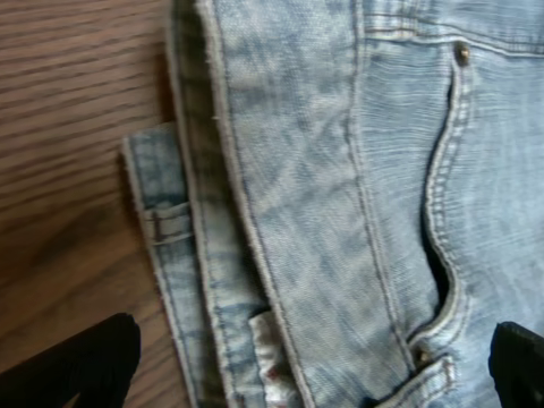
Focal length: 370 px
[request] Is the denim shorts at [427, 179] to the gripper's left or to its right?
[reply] right
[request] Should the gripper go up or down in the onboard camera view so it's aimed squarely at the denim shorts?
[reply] up
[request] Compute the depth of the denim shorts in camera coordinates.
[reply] 15.1 cm
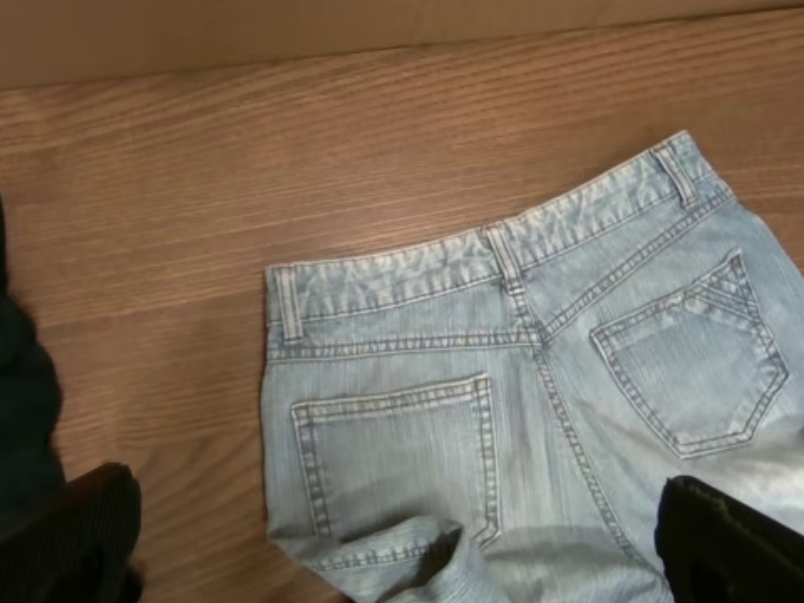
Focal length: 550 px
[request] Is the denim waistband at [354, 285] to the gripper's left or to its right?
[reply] left
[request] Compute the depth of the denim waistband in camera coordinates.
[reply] 38.1 cm
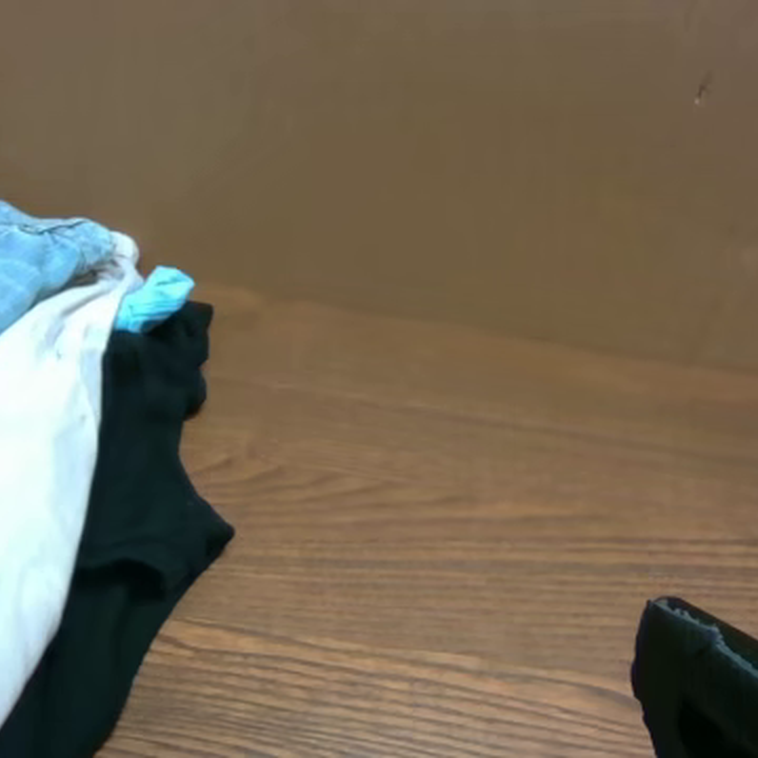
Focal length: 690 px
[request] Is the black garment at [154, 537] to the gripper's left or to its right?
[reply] left
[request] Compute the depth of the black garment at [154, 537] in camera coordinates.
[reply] 30.5 cm
